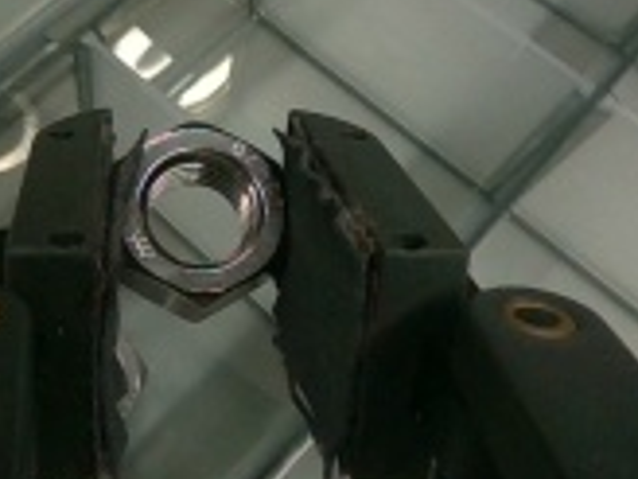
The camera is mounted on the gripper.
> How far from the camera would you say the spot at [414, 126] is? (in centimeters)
Approx. 17.5 cm
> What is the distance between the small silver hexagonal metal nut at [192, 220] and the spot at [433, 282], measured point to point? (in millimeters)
Approx. 85 mm
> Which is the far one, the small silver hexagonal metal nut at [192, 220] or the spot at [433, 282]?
The small silver hexagonal metal nut at [192, 220]
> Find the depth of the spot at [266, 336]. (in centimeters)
Approx. 15.6 cm
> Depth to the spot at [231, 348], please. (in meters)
Approx. 0.154 m
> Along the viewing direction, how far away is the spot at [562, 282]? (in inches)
Approx. 6.8 in
